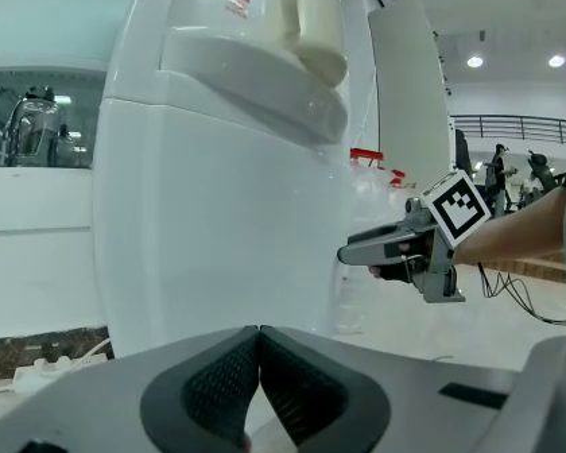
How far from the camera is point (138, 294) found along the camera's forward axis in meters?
0.101

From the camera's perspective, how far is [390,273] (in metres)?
0.293

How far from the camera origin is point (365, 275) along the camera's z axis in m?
0.547

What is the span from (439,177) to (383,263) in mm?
1077

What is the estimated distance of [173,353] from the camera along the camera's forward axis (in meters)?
0.069

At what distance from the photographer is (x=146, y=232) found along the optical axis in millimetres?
102

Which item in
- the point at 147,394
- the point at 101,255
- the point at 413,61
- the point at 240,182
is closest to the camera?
the point at 147,394

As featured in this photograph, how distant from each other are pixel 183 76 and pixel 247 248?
5.15 inches

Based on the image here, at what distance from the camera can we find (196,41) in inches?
3.68

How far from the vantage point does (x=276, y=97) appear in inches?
5.74

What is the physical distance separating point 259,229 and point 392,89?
57.27 inches

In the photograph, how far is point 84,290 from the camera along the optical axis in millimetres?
250

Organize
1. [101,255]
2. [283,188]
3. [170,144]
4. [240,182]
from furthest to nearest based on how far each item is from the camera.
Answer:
1. [283,188]
2. [240,182]
3. [170,144]
4. [101,255]

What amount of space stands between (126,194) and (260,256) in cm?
11.2

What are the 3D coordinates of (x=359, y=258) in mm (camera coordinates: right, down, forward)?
(101, 42, 264)

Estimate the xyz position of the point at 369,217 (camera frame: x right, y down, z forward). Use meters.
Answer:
(0.226, -0.022, 0.519)

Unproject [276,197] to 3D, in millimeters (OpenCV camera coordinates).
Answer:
(-5, -26, 180)

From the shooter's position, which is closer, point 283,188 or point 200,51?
point 200,51

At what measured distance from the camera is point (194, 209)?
12.4 cm

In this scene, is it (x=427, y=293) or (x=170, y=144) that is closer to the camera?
(x=170, y=144)

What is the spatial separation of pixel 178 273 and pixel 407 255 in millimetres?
257

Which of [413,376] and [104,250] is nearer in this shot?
[413,376]

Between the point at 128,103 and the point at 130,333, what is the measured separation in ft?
0.457
